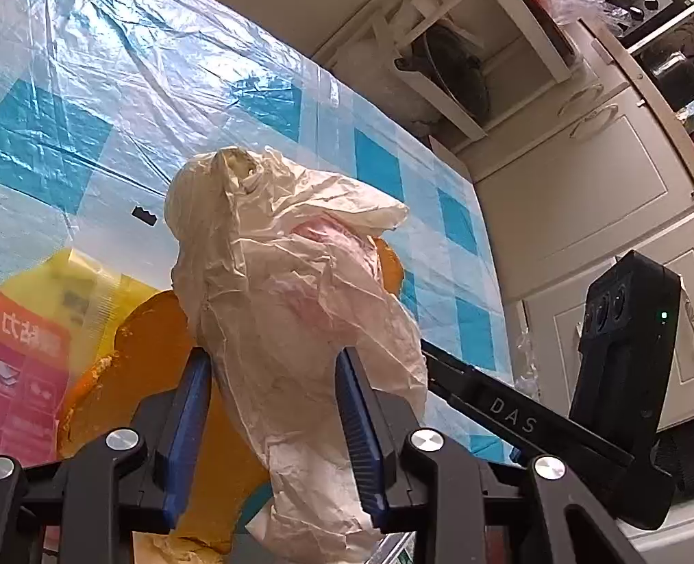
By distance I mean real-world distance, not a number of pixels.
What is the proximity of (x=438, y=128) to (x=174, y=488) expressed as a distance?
3.553ft

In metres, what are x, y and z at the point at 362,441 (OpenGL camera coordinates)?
(0.004, -0.033, -0.084)

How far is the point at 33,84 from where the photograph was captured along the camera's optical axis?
0.136 m

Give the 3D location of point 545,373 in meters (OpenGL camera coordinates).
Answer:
(0.390, -0.177, -0.741)

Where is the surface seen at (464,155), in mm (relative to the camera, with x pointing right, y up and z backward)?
(318, 321, -1045)

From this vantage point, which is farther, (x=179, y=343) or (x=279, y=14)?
(x=279, y=14)

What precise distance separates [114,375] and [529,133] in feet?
3.342

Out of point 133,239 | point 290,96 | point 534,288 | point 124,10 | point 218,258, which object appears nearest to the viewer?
point 218,258

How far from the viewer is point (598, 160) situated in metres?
0.757

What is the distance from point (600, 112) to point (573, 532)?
972mm

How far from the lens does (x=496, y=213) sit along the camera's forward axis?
938 mm

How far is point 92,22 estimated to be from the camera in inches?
6.69

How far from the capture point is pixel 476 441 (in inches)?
11.36

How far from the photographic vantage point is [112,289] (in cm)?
14.1

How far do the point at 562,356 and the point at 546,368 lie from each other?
0.131 feet

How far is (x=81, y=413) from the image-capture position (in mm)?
98

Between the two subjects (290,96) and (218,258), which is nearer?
(218,258)

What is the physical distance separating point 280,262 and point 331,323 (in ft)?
0.068

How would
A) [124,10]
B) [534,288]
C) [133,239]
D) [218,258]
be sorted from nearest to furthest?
[218,258]
[133,239]
[124,10]
[534,288]

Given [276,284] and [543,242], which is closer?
[276,284]

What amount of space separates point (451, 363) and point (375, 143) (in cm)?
22.3

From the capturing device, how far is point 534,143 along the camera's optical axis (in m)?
0.890

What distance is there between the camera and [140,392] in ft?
0.358
